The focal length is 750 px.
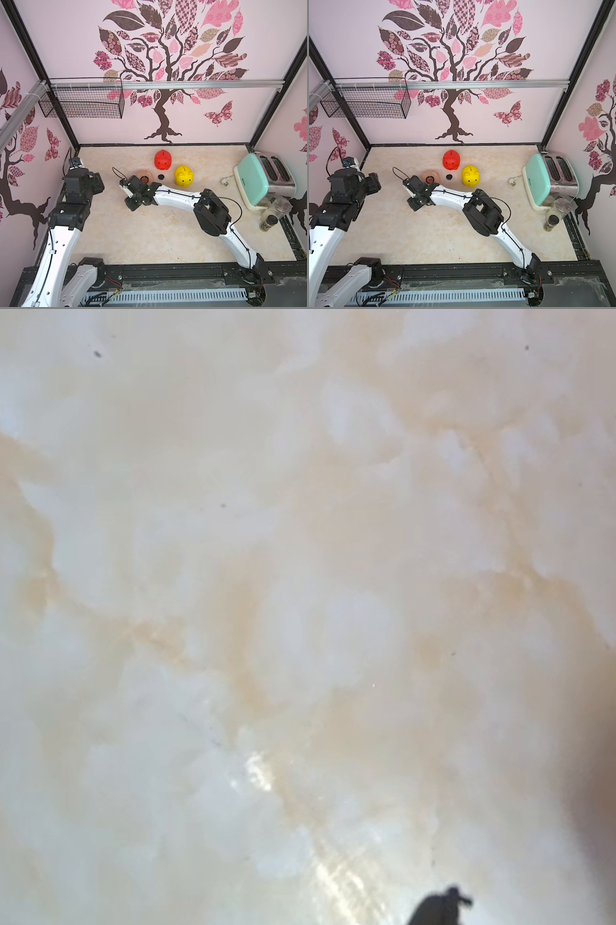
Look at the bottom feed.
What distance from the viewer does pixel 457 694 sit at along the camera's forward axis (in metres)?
0.131

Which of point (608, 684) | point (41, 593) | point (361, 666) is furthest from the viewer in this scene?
point (41, 593)

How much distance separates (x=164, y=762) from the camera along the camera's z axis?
158 mm

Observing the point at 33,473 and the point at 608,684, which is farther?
the point at 33,473

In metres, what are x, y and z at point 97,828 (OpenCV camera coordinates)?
(-0.035, 0.035, 0.164)

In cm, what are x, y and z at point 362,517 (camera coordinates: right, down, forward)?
(1.0, -1.7, 13.9)

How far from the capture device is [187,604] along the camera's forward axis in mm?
156

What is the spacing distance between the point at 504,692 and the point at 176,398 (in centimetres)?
8.3

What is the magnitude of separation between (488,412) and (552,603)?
0.111ft

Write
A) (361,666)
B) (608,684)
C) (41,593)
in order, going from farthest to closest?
1. (41,593)
2. (361,666)
3. (608,684)

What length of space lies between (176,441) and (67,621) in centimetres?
3.8

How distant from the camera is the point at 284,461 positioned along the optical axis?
0.482 ft

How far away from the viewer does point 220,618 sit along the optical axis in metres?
0.153

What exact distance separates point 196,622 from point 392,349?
0.060m

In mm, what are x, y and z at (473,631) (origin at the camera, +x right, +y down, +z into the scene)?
(28, 2, 130)

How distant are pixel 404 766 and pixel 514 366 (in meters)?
0.068

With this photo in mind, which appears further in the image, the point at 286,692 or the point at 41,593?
the point at 41,593

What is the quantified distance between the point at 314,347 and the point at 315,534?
0.033 meters

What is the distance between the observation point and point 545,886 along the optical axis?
124 millimetres

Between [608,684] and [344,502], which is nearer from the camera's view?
[608,684]

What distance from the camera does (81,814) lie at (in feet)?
0.544

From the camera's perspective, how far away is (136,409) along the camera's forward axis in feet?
0.532

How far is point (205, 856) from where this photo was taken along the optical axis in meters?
0.154
